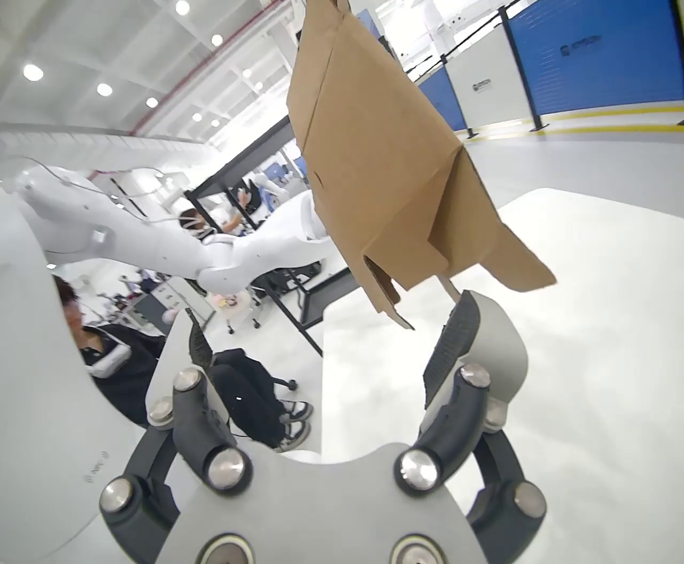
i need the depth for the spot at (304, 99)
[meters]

~0.162 m.

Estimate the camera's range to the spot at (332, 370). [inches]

~18.9 in.

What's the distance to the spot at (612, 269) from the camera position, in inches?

~12.7 in.

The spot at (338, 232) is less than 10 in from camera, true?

Yes.

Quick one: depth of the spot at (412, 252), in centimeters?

~14.7 cm.

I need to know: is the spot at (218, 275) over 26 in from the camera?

No.

